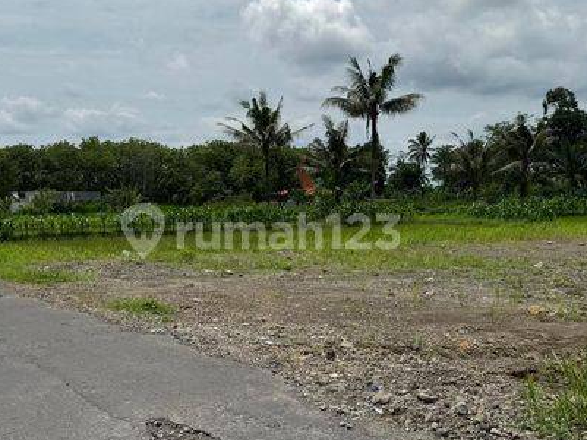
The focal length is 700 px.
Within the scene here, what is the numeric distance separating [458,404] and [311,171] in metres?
46.5

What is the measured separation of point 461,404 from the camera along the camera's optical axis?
5.19m

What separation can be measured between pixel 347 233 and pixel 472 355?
980 inches

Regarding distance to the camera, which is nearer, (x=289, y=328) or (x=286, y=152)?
(x=289, y=328)

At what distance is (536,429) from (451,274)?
32.9ft

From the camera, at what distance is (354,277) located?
1440 cm

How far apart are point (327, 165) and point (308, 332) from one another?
136ft

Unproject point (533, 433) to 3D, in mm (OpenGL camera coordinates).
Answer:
(1570, -1402, -4641)

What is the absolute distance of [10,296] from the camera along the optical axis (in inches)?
446

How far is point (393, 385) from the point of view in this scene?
19.1 ft

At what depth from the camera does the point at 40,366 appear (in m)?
6.54

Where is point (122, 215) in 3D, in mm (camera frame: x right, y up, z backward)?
(-8957, 228, -36122)

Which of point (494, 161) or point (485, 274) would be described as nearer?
point (485, 274)

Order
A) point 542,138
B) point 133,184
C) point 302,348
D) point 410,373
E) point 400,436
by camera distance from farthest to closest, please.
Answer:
point 133,184 > point 542,138 > point 302,348 > point 410,373 > point 400,436

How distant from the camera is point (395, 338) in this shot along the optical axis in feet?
25.7

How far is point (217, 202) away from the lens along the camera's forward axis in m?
62.2

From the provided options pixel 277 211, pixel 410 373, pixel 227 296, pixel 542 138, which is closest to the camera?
pixel 410 373

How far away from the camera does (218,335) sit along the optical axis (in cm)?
794

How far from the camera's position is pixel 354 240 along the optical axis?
25925mm

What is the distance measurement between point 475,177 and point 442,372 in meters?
53.9

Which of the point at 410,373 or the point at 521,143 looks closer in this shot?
the point at 410,373

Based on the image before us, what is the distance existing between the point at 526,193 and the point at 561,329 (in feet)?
157

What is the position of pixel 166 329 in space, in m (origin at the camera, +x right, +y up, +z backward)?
(-1.52, -1.31, -8.25)
